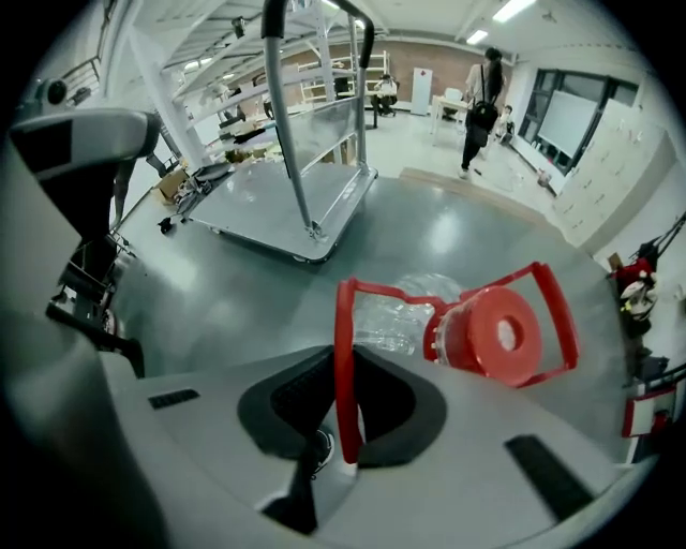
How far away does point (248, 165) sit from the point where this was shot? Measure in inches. 41.7
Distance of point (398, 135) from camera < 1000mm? Nope
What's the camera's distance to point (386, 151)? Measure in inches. 79.4
